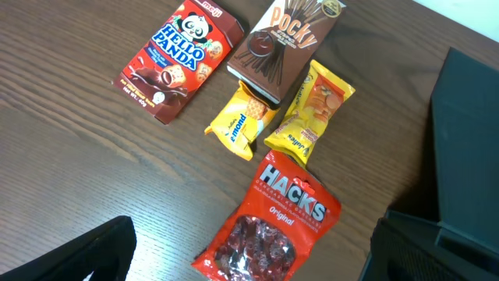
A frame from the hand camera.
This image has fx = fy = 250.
Q1. If the Hello Panda box at (161, 78) were pushed to the right in the image, would it end up nearer the photo's centre?
A1. yes

Q2. Which is nearer to bumping into the top border of the picture: the yellow packet at (324, 92) or the red packet at (286, 214)?
A2. the yellow packet

